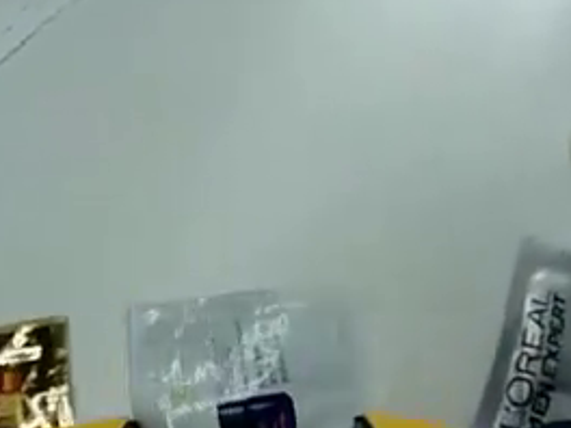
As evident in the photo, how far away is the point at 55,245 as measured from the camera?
7.16 inches

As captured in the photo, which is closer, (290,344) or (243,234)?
(290,344)

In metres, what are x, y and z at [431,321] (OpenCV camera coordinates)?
(0.059, 0.042, 0.173)

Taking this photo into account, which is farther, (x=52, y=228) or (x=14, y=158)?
(x=14, y=158)

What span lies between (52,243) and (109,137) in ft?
0.210

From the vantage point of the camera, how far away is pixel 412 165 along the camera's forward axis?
0.216m

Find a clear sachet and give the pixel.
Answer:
(234, 396)

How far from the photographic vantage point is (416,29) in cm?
28.4

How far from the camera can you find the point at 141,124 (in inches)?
8.77

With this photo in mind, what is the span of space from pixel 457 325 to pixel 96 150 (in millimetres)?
185

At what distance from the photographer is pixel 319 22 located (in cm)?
28.0

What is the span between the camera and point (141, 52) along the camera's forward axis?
25.6 centimetres

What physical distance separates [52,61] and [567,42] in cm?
38.2

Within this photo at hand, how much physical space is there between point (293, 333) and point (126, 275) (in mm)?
87

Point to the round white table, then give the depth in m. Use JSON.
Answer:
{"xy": [234, 18], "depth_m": 0.279}

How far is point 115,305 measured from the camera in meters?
0.169

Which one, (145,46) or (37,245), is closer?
(37,245)

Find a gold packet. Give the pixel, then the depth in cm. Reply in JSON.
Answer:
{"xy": [5, 390], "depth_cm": 14.5}

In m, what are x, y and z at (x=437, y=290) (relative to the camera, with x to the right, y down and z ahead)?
(0.063, 0.031, 0.180)

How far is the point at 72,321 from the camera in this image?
0.164 metres
